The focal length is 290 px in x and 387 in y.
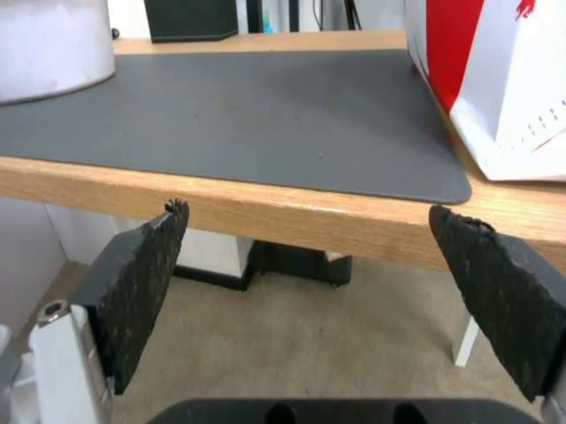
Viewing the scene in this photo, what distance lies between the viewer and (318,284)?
3.993ft

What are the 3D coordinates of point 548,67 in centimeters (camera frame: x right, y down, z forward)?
(13.8, -5.6, 14.8)

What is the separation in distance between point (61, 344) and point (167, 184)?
0.154m

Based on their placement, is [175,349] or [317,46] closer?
[317,46]

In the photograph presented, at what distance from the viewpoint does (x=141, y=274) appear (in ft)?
0.297

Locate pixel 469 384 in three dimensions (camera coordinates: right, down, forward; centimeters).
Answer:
(58.2, 40.9, 89.0)

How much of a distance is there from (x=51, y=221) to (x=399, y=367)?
1.570 m

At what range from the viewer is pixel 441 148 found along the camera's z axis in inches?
8.38

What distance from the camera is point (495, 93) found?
0.529ft

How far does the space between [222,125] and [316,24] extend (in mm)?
1777

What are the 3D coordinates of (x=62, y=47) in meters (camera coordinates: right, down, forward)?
(-0.286, -0.158, 0.365)

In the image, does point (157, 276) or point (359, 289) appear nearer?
point (157, 276)

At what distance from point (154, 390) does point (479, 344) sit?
1.113m

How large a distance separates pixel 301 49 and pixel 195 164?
389 millimetres

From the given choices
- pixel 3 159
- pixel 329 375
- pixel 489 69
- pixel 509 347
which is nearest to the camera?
pixel 509 347

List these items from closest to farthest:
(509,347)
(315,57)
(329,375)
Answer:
(509,347)
(315,57)
(329,375)

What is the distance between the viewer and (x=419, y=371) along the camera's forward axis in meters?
0.932

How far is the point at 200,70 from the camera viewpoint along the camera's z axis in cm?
45.5

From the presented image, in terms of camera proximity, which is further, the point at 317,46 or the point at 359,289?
the point at 359,289

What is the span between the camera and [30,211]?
1.225 m

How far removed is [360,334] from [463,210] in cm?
96.0

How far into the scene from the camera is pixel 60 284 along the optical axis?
4.334 ft

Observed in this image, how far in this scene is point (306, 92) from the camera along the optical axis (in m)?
0.332
